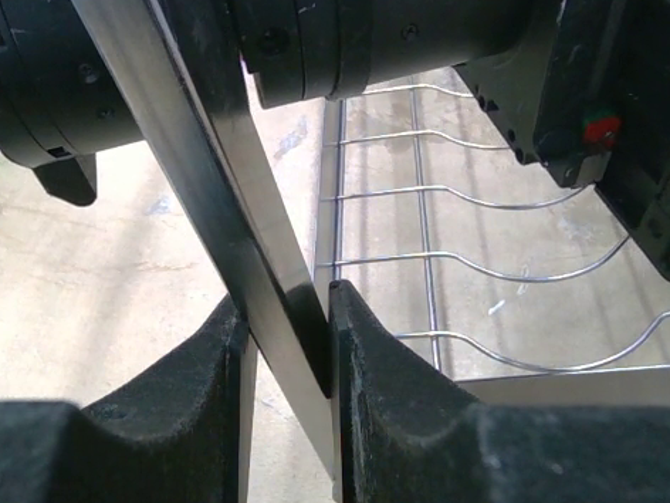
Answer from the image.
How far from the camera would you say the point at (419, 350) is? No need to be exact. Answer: 27 centimeters
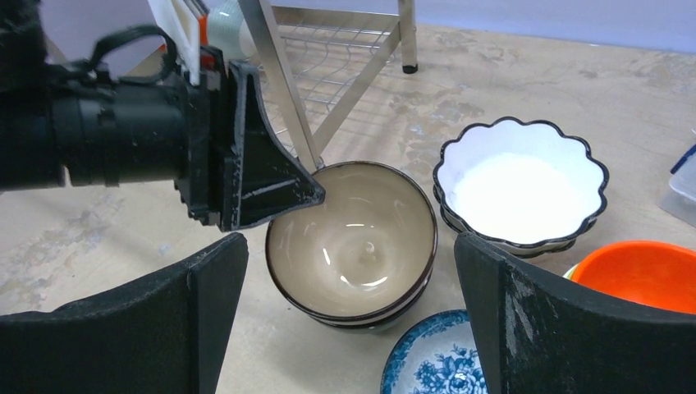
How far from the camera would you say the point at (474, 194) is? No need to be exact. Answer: 35 centimeters
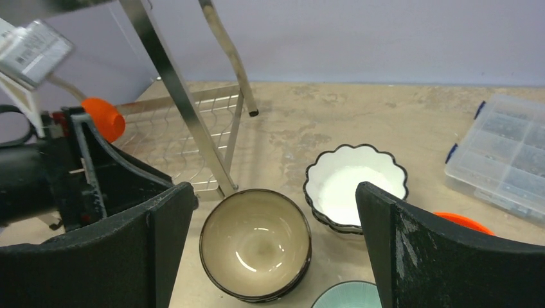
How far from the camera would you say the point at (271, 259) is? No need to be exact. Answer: 36 centimeters
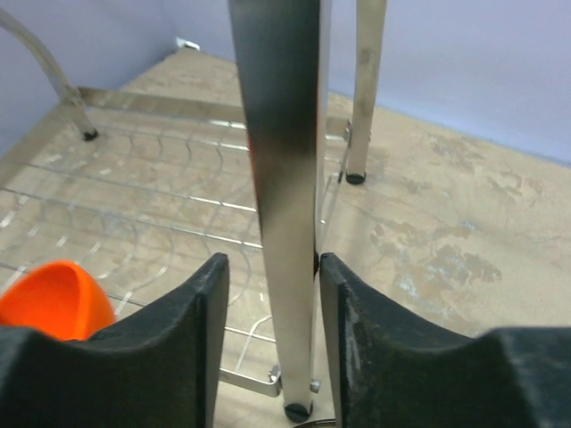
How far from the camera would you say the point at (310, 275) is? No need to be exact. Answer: 15 centimeters
